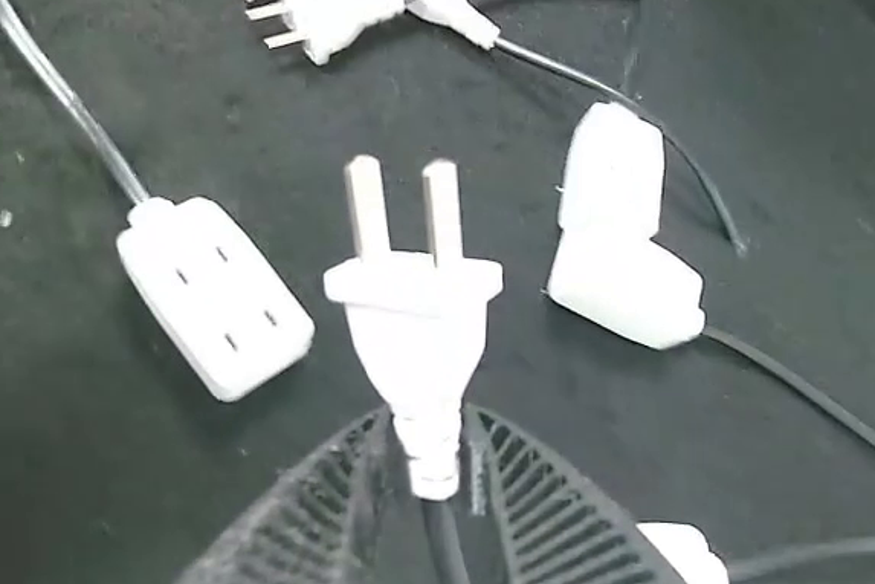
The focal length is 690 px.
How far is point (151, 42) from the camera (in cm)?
21.9
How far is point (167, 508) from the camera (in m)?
0.182
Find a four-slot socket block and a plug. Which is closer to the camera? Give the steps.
Four-slot socket block: at (214, 294), depth ≈ 18.3 cm
Plug: at (413, 309), depth ≈ 10.8 cm
Depths: 10.8 < 18.3
Closer to the camera: plug
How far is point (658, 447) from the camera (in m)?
0.242
